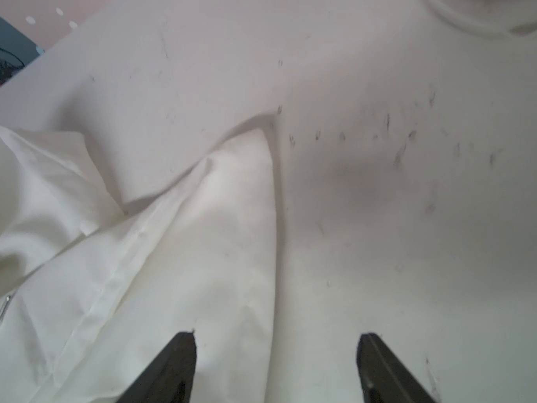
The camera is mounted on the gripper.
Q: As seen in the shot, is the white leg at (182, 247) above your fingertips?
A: Yes.
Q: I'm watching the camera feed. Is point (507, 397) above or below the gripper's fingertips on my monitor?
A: Below.
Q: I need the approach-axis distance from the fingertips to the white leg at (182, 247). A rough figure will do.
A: 0.08 m.
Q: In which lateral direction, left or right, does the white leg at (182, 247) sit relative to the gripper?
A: Left.
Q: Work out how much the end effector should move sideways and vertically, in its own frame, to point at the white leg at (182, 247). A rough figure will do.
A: 0.06 m left / 0.02 m down.
